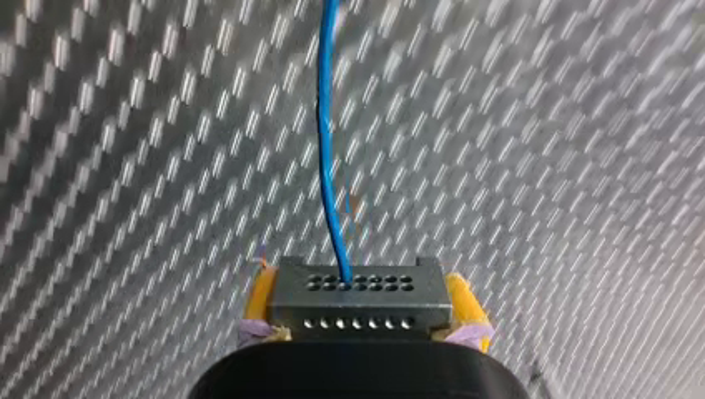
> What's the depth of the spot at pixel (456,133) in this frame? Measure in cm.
22.2 centimeters.
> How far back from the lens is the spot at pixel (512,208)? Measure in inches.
10.2 inches.
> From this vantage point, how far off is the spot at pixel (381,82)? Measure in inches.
7.9 inches.
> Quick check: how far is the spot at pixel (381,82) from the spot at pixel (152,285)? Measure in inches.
6.7 inches.
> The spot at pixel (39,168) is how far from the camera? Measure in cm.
21.7 centimeters.
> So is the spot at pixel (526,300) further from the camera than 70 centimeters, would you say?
No.
